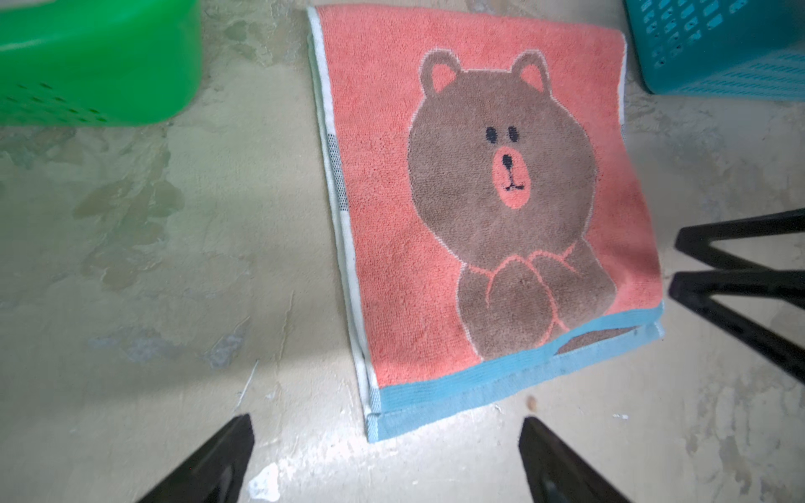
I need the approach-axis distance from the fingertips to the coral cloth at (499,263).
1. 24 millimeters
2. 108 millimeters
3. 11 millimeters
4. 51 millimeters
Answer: 2.
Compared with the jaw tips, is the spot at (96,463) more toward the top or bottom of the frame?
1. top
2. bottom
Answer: 2.
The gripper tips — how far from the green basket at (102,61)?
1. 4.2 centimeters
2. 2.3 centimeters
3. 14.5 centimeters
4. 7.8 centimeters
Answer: 3.
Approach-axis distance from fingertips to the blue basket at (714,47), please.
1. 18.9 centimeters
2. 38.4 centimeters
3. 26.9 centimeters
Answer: 1.
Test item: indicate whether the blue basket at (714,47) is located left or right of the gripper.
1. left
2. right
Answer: 2.
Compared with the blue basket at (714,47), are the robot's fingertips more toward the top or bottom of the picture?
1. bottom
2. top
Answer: 1.
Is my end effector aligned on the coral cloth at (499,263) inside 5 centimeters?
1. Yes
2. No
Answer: 2.
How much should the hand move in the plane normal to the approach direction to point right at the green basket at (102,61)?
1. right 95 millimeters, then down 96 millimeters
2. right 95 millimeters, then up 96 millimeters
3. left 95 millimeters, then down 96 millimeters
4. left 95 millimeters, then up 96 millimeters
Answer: 4.
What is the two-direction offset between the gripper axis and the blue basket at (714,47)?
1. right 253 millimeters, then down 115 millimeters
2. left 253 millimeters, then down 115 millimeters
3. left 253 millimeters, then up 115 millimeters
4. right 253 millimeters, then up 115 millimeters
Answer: 4.
